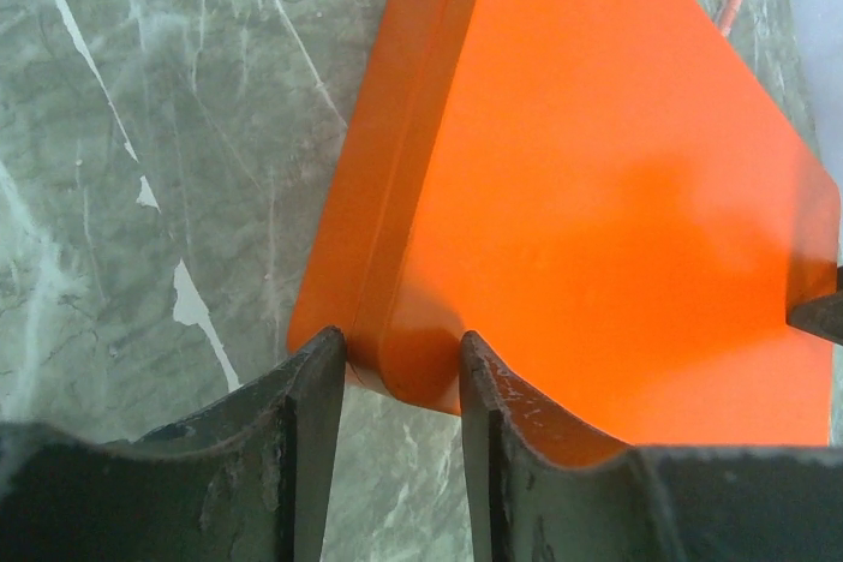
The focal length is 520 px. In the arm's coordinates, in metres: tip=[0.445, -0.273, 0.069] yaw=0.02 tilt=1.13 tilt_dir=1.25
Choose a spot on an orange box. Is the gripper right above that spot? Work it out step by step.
Orange box: at (581, 208)
Going straight down, the gripper lands at: (401, 337)
Gap right in the picture ≈ 0.064 m
Gap up in the picture ≈ 0.046 m
Picture right, in the arm's axes = (cos(yaw), sin(yaw)) = (cos(0.02), sin(0.02)) = (1.000, 0.020)
Picture up, in the arm's axes = (-sin(yaw), cos(yaw)) = (-0.020, 1.000)
Move = gap right × picture right + gap up × picture up = 0.064 × (1.000, 0.020) + 0.046 × (-0.020, 1.000) = (0.063, 0.047) m
Goal = tip + move = (0.445, -0.273) + (0.063, 0.047) = (0.508, -0.226) m
Length of the move = √(0.063² + 0.047²) = 0.079 m
Lined up (within 0.02 m)? 0.079 ≥ 0.02, so no
